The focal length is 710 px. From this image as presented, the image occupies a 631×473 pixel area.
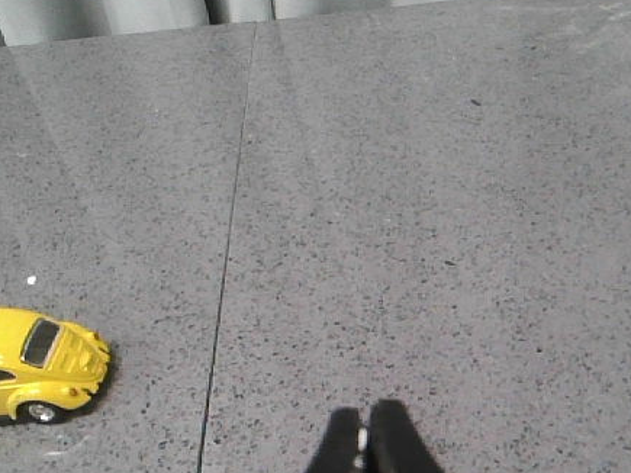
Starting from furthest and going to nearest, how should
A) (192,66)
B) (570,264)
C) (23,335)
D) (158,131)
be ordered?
(192,66)
(158,131)
(570,264)
(23,335)

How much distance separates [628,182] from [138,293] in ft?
0.950

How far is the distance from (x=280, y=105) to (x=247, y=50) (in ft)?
0.352

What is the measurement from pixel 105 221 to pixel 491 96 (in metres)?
0.280

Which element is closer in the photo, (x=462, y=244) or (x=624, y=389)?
(x=624, y=389)

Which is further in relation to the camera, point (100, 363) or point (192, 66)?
point (192, 66)

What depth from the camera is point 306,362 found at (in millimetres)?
340

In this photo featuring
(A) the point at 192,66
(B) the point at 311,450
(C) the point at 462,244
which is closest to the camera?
(B) the point at 311,450

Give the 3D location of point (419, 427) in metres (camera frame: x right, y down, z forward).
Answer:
(0.045, 0.082, 0.303)

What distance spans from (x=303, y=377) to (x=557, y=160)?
0.223 meters

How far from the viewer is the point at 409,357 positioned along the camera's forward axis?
333mm

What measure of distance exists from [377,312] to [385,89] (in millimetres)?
237

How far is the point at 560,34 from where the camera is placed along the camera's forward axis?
57.9 centimetres

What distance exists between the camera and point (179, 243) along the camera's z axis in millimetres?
426

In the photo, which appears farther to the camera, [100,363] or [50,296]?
[50,296]

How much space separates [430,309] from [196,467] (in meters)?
0.134

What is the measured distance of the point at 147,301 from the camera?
0.390 meters

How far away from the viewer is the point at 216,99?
1.841 feet

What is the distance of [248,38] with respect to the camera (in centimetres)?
64.4

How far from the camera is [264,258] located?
1.326 ft

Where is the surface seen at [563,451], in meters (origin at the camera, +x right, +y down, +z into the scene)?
(0.101, 0.088, 0.283)

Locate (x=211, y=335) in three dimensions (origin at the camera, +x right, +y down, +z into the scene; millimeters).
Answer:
(-52, 50, 363)

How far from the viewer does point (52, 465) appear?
0.315 m
